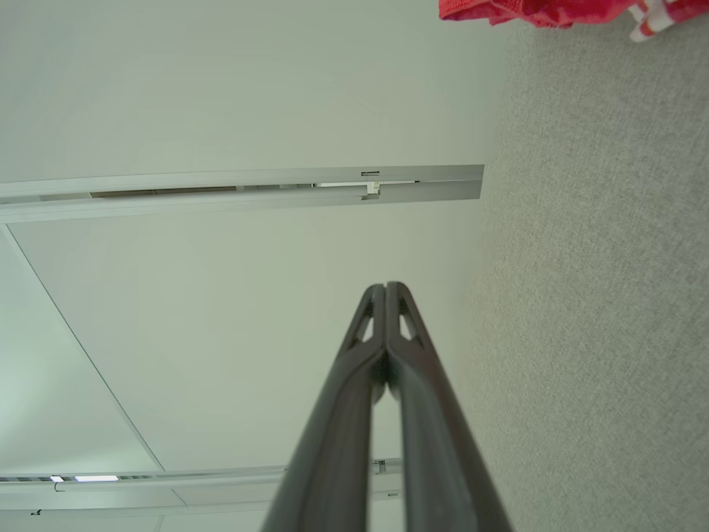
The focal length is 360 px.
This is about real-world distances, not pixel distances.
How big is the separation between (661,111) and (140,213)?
84.9 cm

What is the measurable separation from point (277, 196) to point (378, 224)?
21.7 cm

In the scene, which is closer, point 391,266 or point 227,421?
point 391,266

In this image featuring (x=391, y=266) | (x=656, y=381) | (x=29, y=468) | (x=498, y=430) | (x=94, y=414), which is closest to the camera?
(x=656, y=381)

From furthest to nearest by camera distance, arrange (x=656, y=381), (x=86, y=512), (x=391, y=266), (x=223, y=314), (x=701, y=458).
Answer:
(x=86, y=512) → (x=223, y=314) → (x=391, y=266) → (x=656, y=381) → (x=701, y=458)

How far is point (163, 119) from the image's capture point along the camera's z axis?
2.166ft

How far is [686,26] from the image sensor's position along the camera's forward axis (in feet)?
0.434

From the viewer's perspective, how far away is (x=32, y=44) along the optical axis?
59.4cm

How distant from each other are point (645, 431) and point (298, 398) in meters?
1.035

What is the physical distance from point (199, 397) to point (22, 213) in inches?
25.38

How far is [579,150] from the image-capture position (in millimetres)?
207

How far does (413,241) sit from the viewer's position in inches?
31.52

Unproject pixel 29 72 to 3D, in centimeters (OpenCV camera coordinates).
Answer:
(-55.2, -33.0, 61.8)

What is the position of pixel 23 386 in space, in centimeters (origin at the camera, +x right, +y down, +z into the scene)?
(-96.0, 34.9, 106.8)

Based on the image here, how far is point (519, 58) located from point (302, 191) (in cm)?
51.0

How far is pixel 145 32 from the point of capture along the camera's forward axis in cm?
58.4

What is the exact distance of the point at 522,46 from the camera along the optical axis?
28.6cm

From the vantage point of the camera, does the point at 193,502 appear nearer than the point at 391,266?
No

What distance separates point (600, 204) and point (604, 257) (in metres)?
0.029

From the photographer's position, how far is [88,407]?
1.123 m

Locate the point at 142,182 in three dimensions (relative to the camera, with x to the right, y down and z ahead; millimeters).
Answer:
(-413, -164, 727)

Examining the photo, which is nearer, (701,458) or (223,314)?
(701,458)

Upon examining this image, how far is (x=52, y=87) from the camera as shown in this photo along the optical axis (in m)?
0.631
